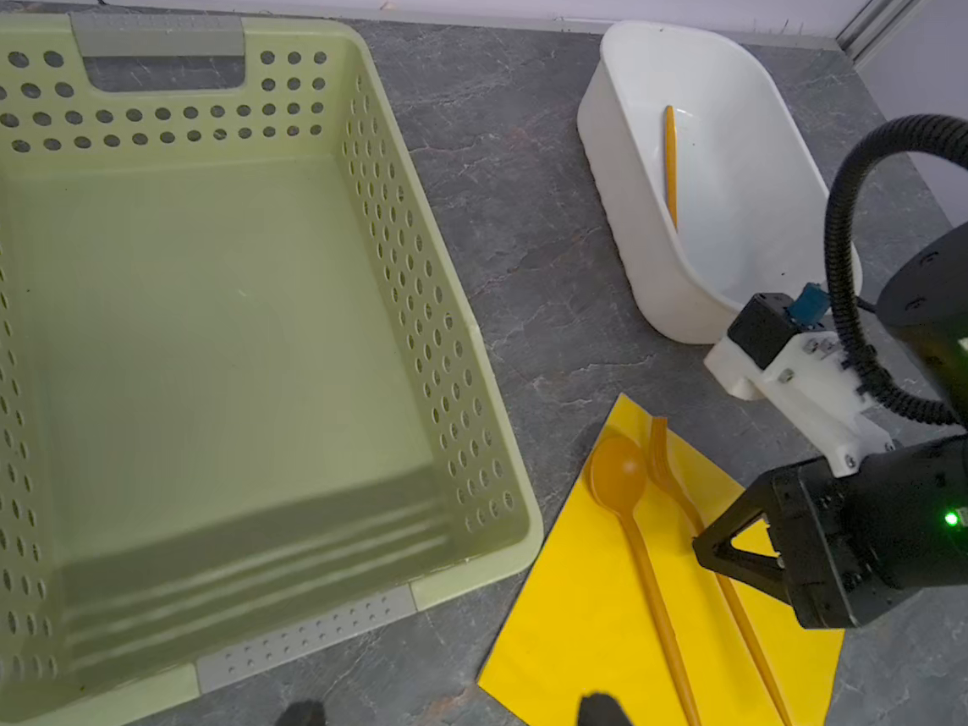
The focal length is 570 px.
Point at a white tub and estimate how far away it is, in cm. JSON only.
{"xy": [750, 182], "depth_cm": 48.5}
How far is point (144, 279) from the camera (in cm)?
32.3
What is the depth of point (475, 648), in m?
0.306
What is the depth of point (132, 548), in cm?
27.5
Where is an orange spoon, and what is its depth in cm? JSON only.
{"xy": [614, 461], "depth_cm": 35.3}
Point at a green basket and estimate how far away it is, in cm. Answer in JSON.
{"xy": [231, 471], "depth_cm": 30.0}
